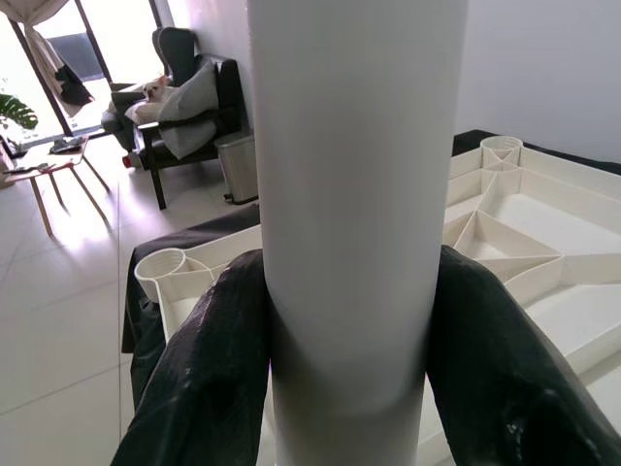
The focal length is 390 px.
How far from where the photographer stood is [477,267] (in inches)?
2.93

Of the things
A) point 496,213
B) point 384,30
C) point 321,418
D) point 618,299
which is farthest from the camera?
point 496,213

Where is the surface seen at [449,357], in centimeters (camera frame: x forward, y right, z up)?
(6.8, 2.4, -2.3)

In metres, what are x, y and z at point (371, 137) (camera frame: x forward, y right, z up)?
(0.058, 0.009, 0.014)

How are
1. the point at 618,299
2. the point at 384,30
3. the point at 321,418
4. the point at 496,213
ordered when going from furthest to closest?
the point at 496,213 → the point at 618,299 → the point at 321,418 → the point at 384,30

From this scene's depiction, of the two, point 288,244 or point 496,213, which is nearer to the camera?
point 288,244

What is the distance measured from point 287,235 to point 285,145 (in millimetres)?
15

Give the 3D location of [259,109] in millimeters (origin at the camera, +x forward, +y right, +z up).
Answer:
(66, -9, 20)

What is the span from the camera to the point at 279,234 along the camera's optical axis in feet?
0.220

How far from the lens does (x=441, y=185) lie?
0.065 m

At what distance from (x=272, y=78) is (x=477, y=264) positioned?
5.2 centimetres

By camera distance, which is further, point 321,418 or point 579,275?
point 579,275

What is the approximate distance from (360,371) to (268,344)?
18mm

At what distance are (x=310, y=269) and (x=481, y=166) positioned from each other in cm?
49.6

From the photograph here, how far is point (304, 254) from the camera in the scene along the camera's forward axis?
0.064 metres

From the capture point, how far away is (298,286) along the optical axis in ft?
0.218

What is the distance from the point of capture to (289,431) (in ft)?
0.270

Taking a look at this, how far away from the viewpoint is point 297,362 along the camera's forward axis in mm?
72

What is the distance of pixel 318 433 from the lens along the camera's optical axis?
0.077 metres

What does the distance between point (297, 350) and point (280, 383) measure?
0.013m

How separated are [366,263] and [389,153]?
1.7 centimetres

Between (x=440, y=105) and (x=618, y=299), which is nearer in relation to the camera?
(x=440, y=105)

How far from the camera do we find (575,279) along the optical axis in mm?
303
